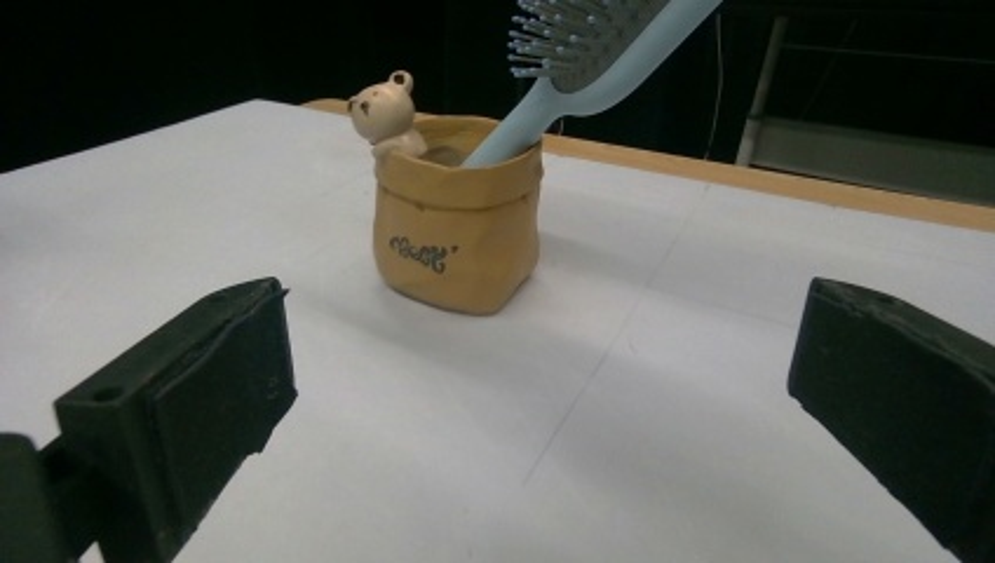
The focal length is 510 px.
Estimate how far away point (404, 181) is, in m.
0.22
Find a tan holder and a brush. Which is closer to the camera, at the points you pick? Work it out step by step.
Tan holder: pixel (454, 224), depth ≈ 22.1 cm
Brush: pixel (590, 45), depth ≈ 17.5 cm
Comparison: 17.5 < 22.1
Closer to the camera: brush
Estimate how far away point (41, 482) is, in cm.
4.9
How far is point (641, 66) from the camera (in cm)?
16.5
